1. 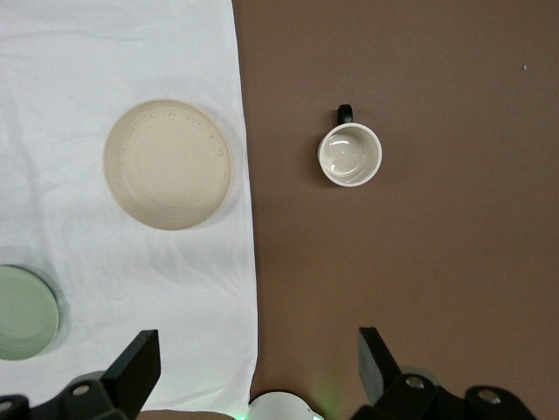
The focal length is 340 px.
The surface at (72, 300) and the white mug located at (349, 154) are 60.0 cm apart.
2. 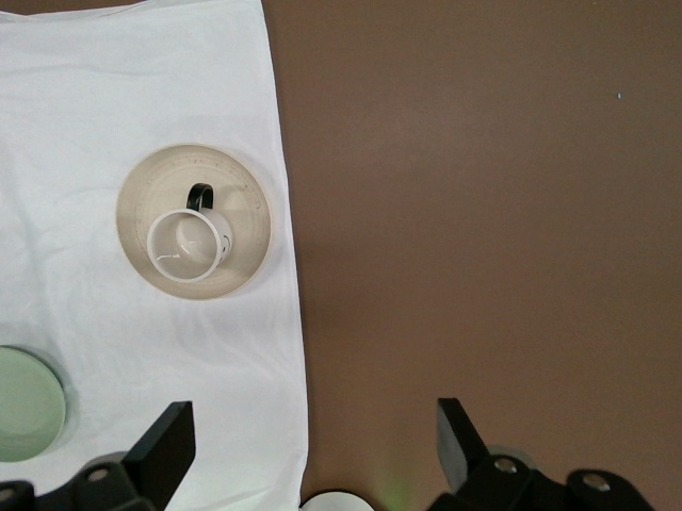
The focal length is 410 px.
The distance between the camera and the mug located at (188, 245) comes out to 59.8 cm.
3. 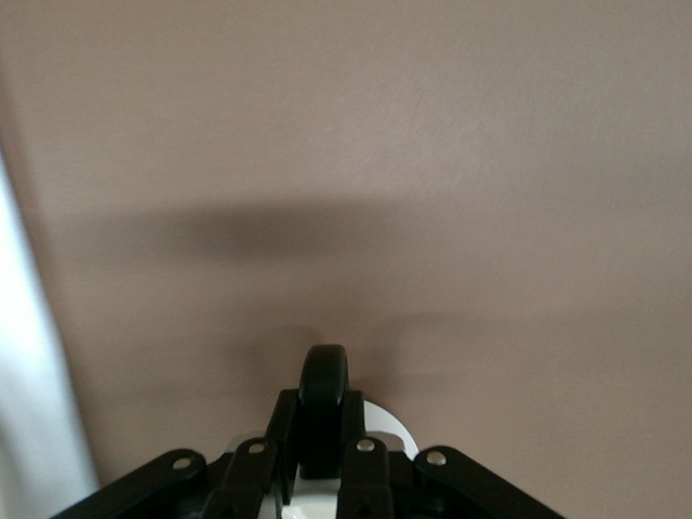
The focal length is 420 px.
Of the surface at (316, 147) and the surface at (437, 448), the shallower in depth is the surface at (437, 448).
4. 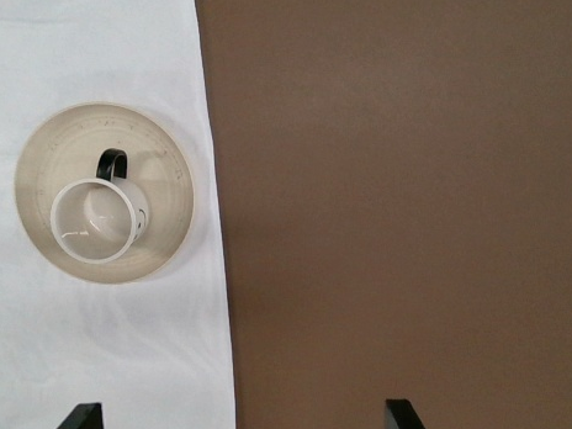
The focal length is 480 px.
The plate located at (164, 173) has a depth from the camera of 59.9 cm.
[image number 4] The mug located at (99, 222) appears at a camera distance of 59.4 cm.
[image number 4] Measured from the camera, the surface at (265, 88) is 59.3 cm away.
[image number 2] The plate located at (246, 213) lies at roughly 60.1 cm from the camera.
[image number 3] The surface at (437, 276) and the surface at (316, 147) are 9.2 cm apart.
